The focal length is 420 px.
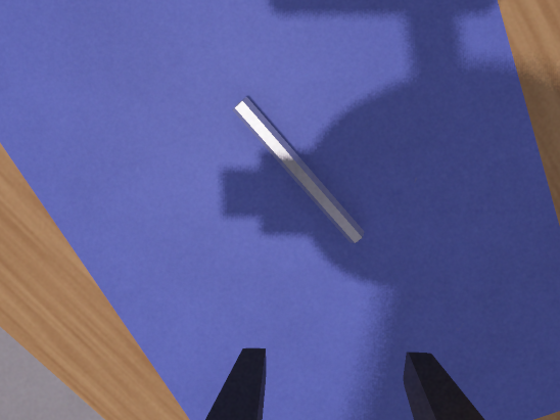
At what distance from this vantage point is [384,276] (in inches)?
8.08

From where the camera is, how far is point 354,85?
0.17 meters

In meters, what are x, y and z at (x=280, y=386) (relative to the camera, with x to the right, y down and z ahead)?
(0.000, 0.096, 0.229)

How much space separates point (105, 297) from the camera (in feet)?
0.69

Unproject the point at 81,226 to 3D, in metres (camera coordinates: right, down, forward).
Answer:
(-0.094, 0.008, 0.199)

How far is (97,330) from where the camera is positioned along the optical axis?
8.59 inches

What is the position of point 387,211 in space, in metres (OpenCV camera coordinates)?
(0.051, 0.000, 0.194)

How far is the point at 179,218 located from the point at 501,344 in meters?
0.18

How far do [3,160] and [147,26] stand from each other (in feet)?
0.30

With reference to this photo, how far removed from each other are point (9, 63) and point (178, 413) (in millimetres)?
194

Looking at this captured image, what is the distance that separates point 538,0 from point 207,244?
0.17 metres

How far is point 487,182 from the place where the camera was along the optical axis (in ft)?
0.62

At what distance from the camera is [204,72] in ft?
0.57

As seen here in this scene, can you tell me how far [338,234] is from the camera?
0.20m

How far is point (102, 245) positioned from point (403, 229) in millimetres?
144

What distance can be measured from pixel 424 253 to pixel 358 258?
0.03m

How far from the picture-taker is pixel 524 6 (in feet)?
0.54

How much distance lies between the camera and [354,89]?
176 millimetres
